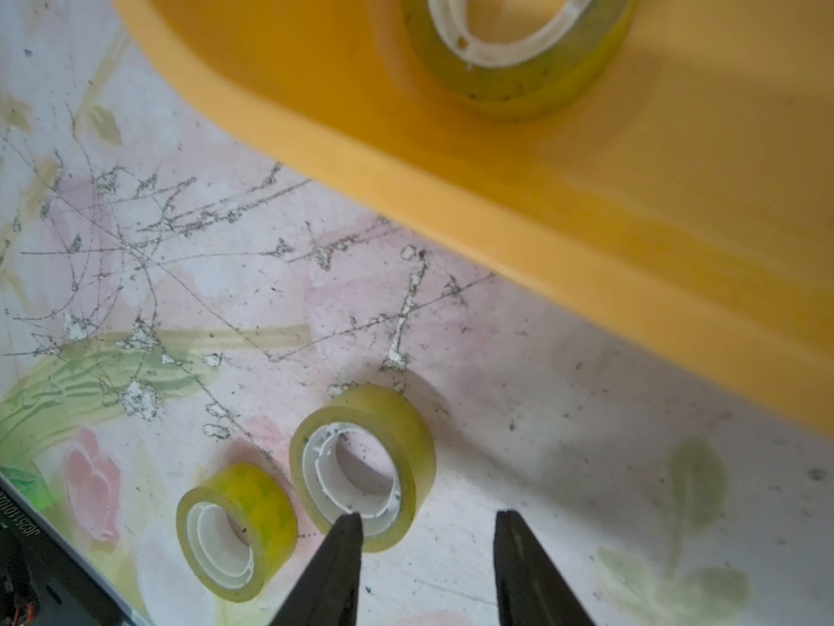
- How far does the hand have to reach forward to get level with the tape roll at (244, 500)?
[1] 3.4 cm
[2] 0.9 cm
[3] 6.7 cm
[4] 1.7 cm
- 1
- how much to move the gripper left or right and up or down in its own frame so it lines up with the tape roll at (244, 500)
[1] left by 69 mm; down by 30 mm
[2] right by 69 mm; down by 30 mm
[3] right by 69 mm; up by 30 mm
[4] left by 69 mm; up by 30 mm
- 1
